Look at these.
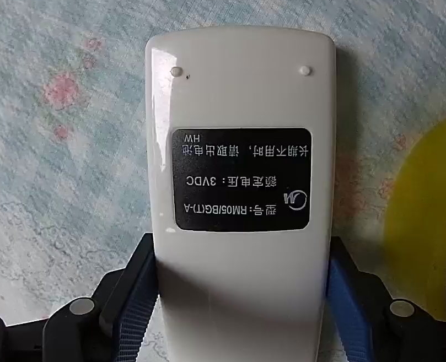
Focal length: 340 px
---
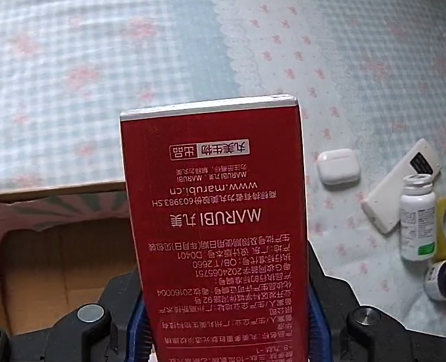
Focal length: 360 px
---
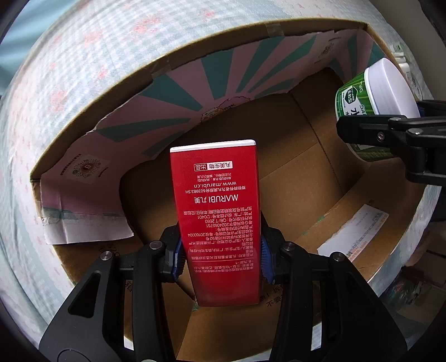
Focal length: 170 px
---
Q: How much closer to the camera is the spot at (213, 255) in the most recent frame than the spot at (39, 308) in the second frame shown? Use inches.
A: 9.8
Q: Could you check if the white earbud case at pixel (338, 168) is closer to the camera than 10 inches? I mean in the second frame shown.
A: Nope
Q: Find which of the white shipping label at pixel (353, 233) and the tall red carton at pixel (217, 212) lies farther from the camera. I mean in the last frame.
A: white shipping label
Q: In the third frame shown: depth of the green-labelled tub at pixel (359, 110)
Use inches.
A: 2.8
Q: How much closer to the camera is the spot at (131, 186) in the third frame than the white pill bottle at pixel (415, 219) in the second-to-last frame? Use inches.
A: 9.6
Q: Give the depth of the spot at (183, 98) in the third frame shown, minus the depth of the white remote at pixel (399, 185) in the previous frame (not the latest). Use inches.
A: -13.4
